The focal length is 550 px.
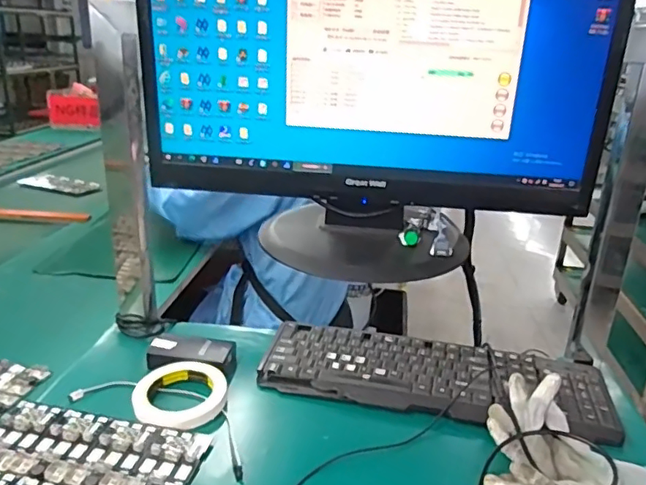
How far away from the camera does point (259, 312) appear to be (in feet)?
3.95

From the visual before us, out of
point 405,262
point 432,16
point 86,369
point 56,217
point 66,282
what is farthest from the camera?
point 56,217

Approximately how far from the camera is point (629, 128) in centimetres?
63.7

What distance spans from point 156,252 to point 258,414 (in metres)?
0.70

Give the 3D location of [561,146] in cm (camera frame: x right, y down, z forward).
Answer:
(26.0, -10.4, 59.6)

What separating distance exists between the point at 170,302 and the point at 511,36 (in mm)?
690

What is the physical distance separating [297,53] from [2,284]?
70.1 cm

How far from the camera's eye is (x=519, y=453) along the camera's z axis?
1.881 feet

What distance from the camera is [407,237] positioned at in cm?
64.8

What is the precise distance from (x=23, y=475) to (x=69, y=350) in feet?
1.19

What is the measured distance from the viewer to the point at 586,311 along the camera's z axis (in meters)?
0.71

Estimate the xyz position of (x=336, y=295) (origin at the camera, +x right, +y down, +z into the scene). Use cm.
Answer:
(3.2, 12.1, 124.4)

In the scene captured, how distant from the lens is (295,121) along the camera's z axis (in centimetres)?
62.3

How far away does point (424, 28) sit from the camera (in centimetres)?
57.3

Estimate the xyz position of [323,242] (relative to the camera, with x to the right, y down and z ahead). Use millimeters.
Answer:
(0, 0, 665)

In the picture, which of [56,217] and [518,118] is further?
[56,217]

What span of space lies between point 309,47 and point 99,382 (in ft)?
1.59

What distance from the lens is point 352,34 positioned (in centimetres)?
58.5

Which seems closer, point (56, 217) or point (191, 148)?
point (191, 148)

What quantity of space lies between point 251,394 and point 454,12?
48.6 cm

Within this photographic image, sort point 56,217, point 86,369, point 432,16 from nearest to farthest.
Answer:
1. point 432,16
2. point 86,369
3. point 56,217

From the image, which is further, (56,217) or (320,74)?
(56,217)

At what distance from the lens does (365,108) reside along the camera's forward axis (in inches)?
24.15
